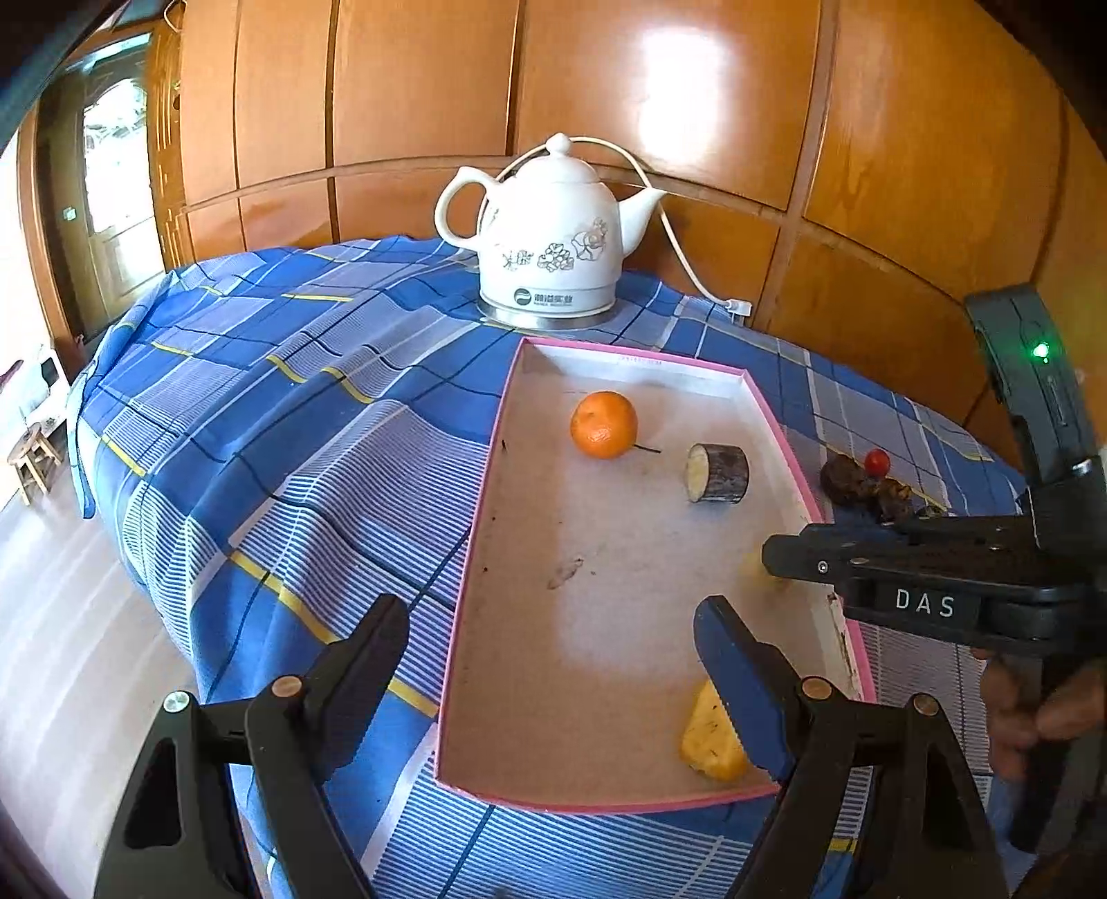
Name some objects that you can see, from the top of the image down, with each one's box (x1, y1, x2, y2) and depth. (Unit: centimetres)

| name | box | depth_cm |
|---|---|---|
| white ceramic electric kettle | [434, 133, 665, 329] | 34.1 |
| blue plaid tablecloth | [69, 237, 1021, 899] | 23.7 |
| shallow pink-edged box | [436, 337, 874, 813] | 17.0 |
| orange fruit | [569, 391, 638, 459] | 24.4 |
| dark cylindrical vegetable piece | [686, 443, 749, 503] | 22.3 |
| red cherry tomato | [863, 448, 890, 479] | 29.1 |
| yellow food chunk | [679, 679, 750, 783] | 13.4 |

